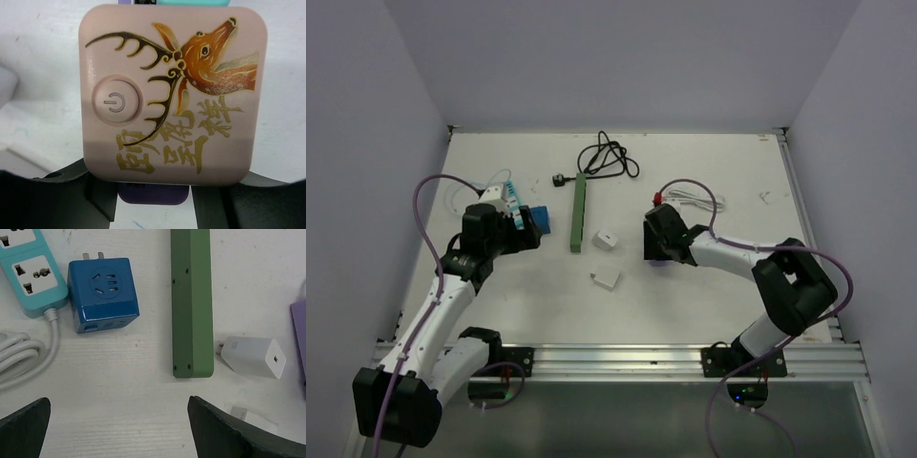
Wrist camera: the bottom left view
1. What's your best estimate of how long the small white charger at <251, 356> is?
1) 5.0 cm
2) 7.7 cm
2
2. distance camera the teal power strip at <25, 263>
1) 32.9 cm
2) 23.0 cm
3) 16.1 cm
2
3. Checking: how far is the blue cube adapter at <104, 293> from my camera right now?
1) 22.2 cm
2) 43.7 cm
1
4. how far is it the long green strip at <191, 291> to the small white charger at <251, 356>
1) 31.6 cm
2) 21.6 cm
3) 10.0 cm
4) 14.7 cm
3
